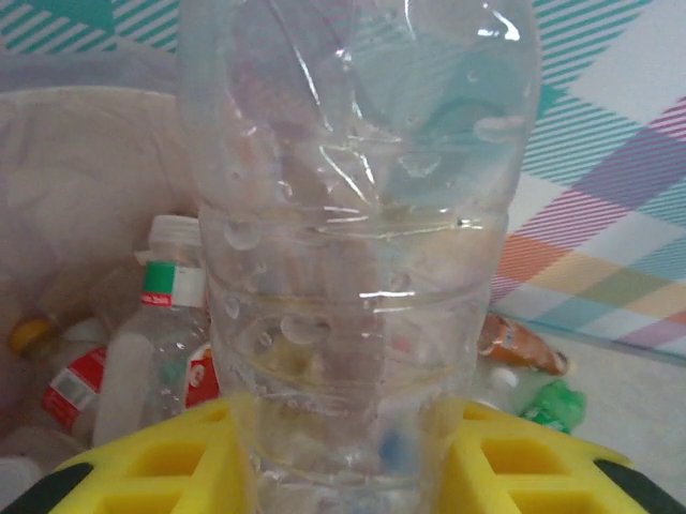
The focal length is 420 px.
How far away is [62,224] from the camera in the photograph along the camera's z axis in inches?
11.65

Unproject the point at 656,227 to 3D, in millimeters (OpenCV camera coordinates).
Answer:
(363, -35, 473)

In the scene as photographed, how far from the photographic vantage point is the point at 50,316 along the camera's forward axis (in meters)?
0.36

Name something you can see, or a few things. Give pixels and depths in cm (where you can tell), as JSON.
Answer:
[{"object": "clear bottle", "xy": [354, 268]}, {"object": "red-labelled bottles", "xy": [75, 391], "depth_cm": 30.6}]

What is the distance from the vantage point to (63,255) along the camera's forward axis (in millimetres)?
318

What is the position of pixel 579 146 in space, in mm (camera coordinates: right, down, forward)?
(223, -103, 384)

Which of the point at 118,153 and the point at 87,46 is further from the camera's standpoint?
the point at 87,46

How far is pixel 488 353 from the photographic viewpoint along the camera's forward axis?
565mm

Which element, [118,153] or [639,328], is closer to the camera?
[118,153]

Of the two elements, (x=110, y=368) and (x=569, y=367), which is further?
(x=569, y=367)

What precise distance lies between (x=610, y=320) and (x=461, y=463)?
740 millimetres

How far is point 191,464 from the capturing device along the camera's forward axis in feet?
0.23

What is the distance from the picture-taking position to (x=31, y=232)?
0.28 metres

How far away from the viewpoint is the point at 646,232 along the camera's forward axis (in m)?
0.48

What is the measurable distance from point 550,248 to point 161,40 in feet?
1.56

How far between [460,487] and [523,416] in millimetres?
565

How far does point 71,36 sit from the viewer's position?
1.077 ft

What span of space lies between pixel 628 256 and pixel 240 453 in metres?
0.59
